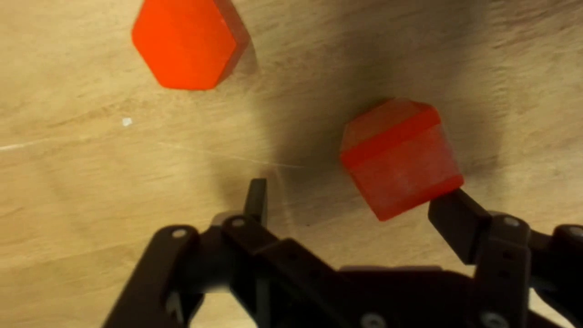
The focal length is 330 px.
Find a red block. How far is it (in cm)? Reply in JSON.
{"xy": [397, 158], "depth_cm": 13.1}
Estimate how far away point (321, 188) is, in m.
0.177
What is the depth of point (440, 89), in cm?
15.3
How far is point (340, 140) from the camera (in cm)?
16.5
